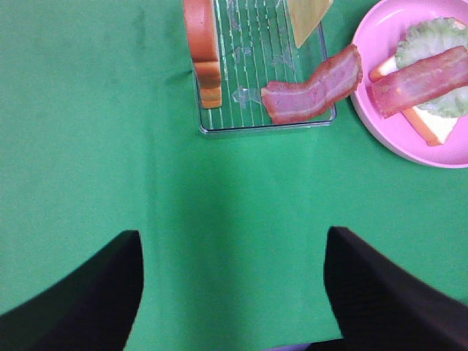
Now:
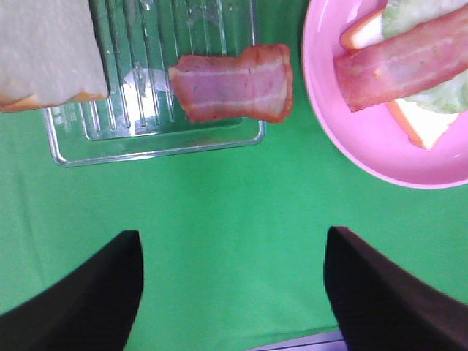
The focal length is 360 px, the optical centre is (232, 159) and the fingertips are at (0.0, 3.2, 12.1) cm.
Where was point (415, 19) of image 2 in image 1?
[416, 58]
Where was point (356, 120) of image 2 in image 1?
[387, 125]
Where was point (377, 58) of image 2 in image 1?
[397, 80]
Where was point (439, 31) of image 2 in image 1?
[432, 64]
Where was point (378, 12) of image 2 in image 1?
[392, 56]
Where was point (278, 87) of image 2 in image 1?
[350, 71]
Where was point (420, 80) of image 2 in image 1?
[427, 93]
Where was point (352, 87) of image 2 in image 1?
[383, 100]
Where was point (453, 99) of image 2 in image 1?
[451, 107]
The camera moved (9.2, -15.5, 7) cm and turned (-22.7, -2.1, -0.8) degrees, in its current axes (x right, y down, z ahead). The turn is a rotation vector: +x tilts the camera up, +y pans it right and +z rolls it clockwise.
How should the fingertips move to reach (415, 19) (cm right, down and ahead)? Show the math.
Match in image 1: (416, 58)
Lens distortion: small
With the camera's turn undone = (416, 58) rotated by (22.7, 2.1, 0.8) degrees = (481, -127)
Disparity in y = -127 − 19 = -146 px
Pixels from centre = -127 − 159 = -286 px
Depth = (focal length × move down − pixels from centre × move ahead) ÷ disparity = (360 × (-15.5) − (-286) × 7) ÷ (-146) = (-5580 − (-2002)) ÷ (-146) = -3578 ÷ (-146) = 24.5 cm
Right of the camera ≈ 12.3 cm
Down from the camera ≈ -9.4 cm
Offset = (right, down, depth) − fingertips = (12.3, -9.4, 24.5) − (0.0, 3.2, 12.1) = (12.3, -12.6, 12.4) cm
Would the fingertips close on that exact spot? no
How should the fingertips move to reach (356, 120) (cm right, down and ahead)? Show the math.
Match in image 1: (387, 125)
Lens distortion: small
With the camera's turn undone = (387, 125) rotated by (22.7, 2.1, 0.8) degrees = (426, -33)
Disparity in y = -33 − 120 = -153 px
Pixels from centre = -33 − 159 = -192 px
Depth = (focal length × move down − pixels from centre × move ahead) ÷ disparity = (360 × (-15.5) − (-192) × 7) ÷ (-153) = (-5580 − (-1344)) ÷ (-153) = -4236 ÷ (-153) = 27.7 cm
Right of the camera = (x − centre x) × depth ÷ focal length = (356 − 232) × 27.7 ÷ 360 = 9.5 cm
Down from the camera = (y − centre y) × depth ÷ focal length = (120 − 159) × 27.7 ÷ 360 = -3.0 cm
Offset = (right, down, depth) − fingertips = (9.5, -3.0, 27.7) − (0.0, 3.2, 12.1) = (9.5, -6.2, 15.6) cm
Would the fingertips close on that exact spot? no
